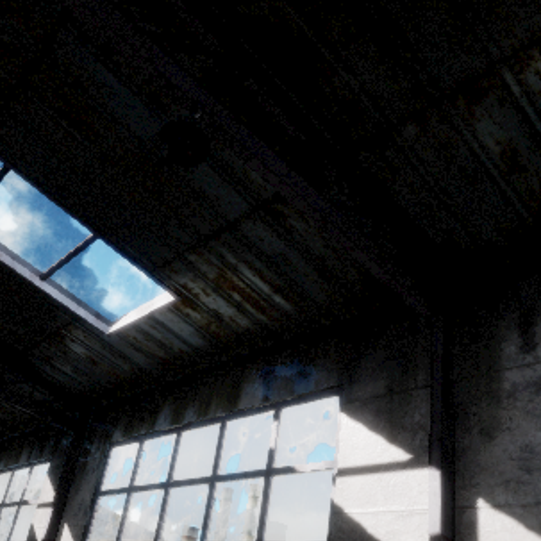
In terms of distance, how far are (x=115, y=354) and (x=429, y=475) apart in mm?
6110

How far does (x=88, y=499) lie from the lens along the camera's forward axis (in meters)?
10.0

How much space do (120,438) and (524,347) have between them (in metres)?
7.19

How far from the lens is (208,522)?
25.3ft

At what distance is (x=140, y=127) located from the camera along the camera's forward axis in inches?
250

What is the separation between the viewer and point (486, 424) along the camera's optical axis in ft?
19.5

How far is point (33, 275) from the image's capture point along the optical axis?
875cm

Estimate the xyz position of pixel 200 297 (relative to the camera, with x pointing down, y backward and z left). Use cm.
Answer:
(41, -831, 104)

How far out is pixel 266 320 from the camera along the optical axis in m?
8.44

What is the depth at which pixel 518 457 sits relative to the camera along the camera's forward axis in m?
5.56

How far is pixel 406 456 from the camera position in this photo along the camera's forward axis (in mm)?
6280

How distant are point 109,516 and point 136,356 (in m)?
33.2

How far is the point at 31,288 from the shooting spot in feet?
29.2

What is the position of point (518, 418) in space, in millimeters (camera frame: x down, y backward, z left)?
(1443, -5786, -2267)

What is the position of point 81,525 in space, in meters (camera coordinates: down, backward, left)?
(4.79, -9.70, 3.54)

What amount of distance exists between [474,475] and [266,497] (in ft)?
8.81
